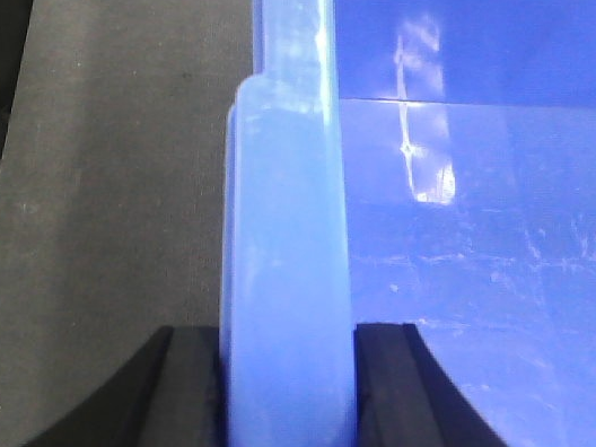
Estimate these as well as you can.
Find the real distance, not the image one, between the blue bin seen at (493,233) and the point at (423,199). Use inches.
Approximately 1.5 in.

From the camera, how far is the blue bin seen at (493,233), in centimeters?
I'd estimate 29.2 cm.

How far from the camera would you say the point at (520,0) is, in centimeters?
24.3 cm from the camera.

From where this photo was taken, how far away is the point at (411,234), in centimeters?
It's about 28.9 cm away.

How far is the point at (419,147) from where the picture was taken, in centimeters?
Approximately 30.9 cm.

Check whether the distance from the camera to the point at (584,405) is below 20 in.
yes

